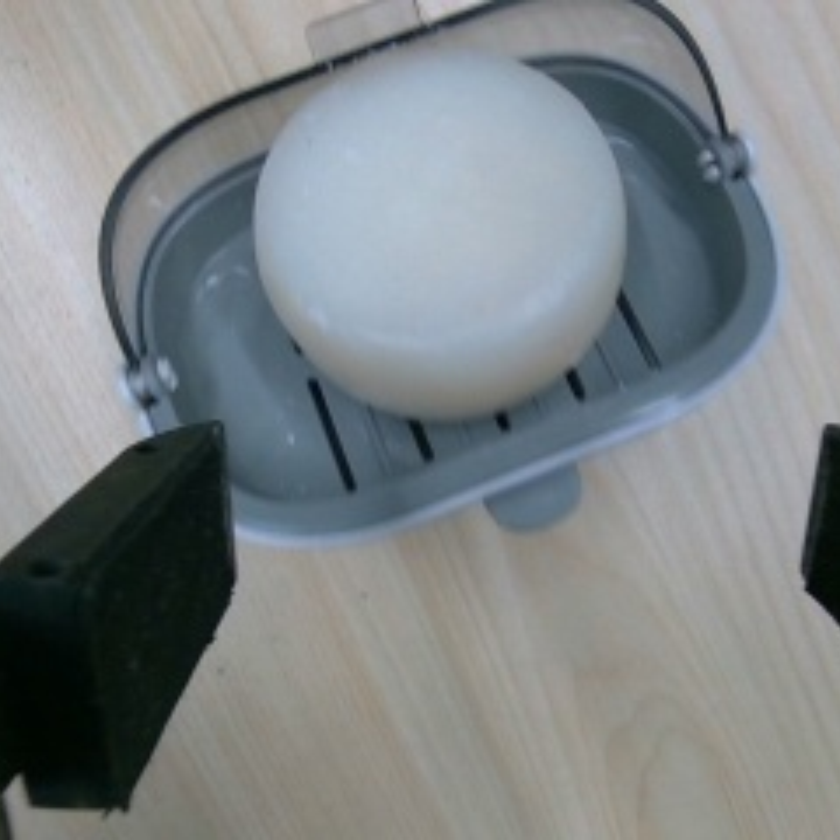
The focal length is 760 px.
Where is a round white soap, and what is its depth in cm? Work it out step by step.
Location: (442, 225)
Edges: (253, 234), (624, 234)
Size in the image = 624 - 253 = 371 px
True size ≈ 7.2 cm
Depth = focal length · true size / size in the image = 760 · 7.2 / 371 = 14.7 cm
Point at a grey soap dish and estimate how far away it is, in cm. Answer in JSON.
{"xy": [719, 323], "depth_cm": 16.8}
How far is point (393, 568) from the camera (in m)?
0.204
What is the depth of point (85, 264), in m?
0.186
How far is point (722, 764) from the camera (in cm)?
22.2
